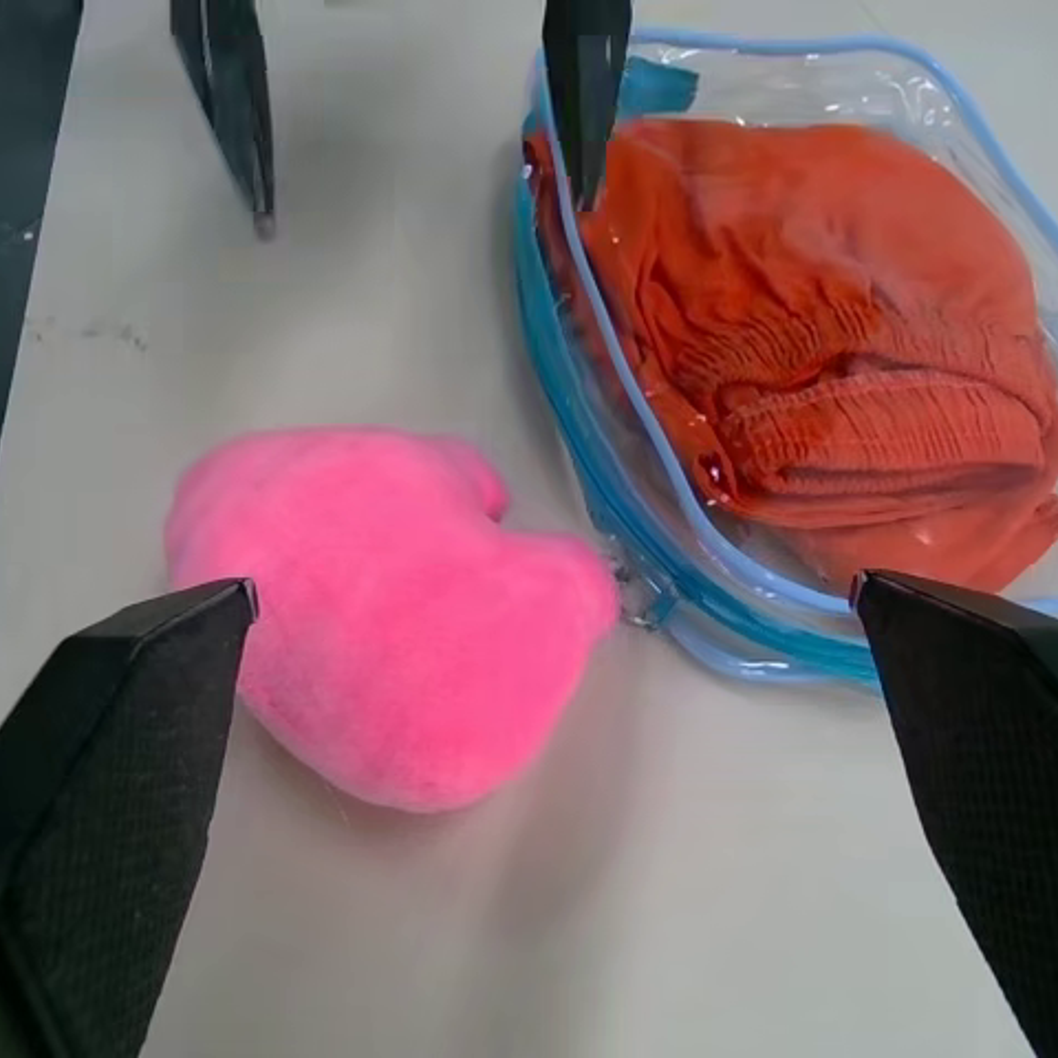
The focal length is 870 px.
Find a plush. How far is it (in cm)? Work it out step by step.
Pixel: (419, 644)
Edges: (212, 454), (545, 740)
Apparent size = √((545 − 212)² + (740 − 454)²) = 439 px
Actual size ≈ 9.0 cm
Depth = focal length × actual size / apparent size = 870 × 9.0 / 439 = 17.8 cm
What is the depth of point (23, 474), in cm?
24.0
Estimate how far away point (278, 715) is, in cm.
16.3
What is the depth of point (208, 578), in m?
0.162
